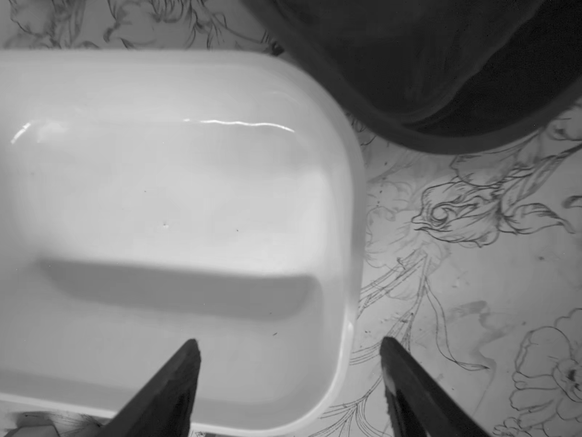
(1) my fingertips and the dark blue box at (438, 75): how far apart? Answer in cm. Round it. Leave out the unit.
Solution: 15
